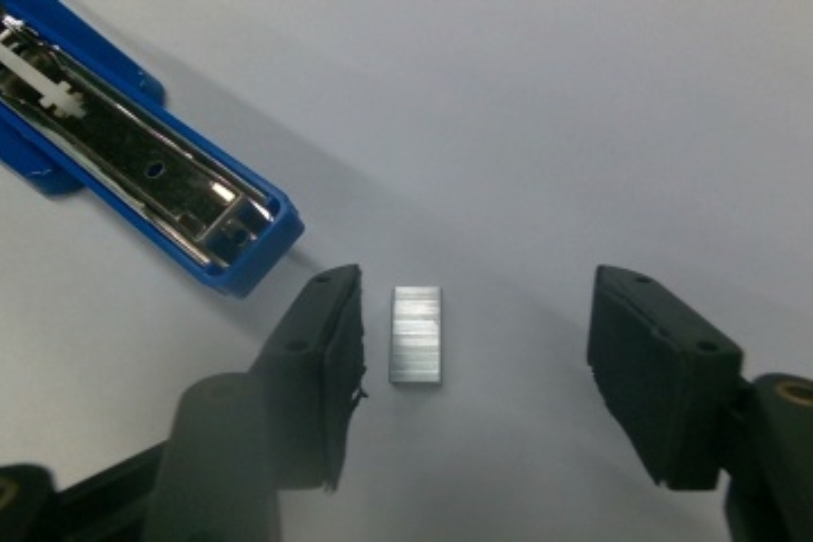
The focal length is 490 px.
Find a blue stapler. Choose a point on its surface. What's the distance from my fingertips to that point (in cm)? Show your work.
Where the fingertips would meet: pixel (471, 308), depth ≈ 11.2 cm
Blue stapler: pixel (59, 102), depth ≈ 12.2 cm
Ahead = object depth − fingertip depth = 12.2 − 11.2 = 1.0 cm
Right of the fingertips ≈ -10.2 cm
Down from the fingertips ≈ -5.1 cm
Straight-line distance = √(ahead² + right² + down²) = √(1.0² + (-10.2)² + (-5.1)²) = 11.4 cm
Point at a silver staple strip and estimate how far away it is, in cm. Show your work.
Location: (414, 333)
Edge pixels: (415, 287), (415, 382)
Span in the image = 382 − 287 = 95 px
Actual span ≈ 2.4 cm
Depth = focal length × actual span / span in the image = 490 × 2.4 / 95 = 12.4 cm
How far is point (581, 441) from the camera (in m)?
0.118
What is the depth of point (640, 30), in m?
0.155
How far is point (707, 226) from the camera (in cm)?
13.2
